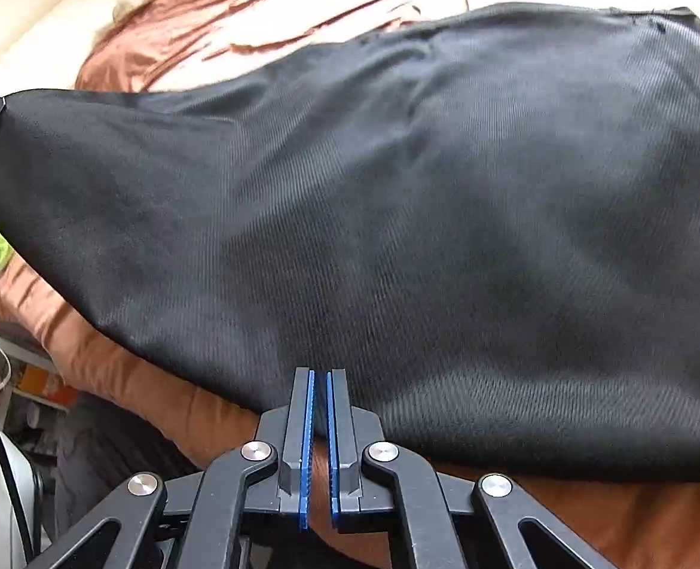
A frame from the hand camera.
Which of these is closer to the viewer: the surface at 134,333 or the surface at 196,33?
surface at 134,333
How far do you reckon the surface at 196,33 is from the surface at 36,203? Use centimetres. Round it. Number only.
65
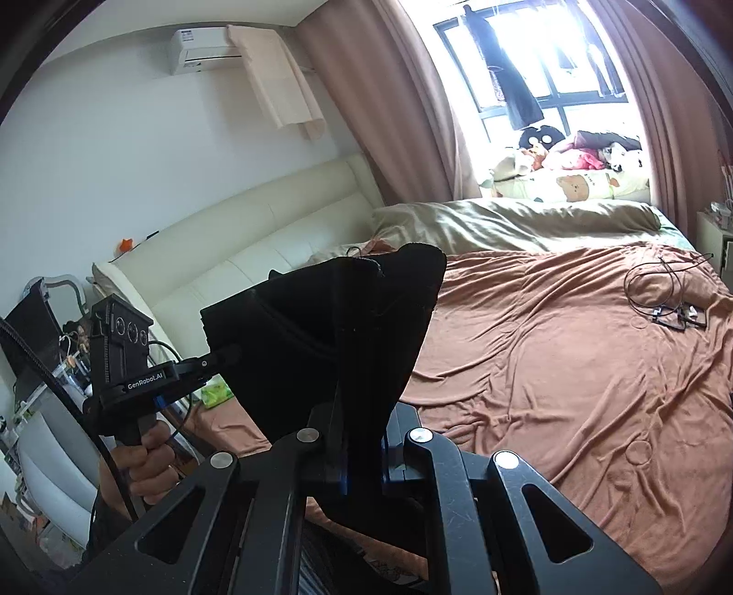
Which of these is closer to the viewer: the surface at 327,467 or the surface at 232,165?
surface at 327,467
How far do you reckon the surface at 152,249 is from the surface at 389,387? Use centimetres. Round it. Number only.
108
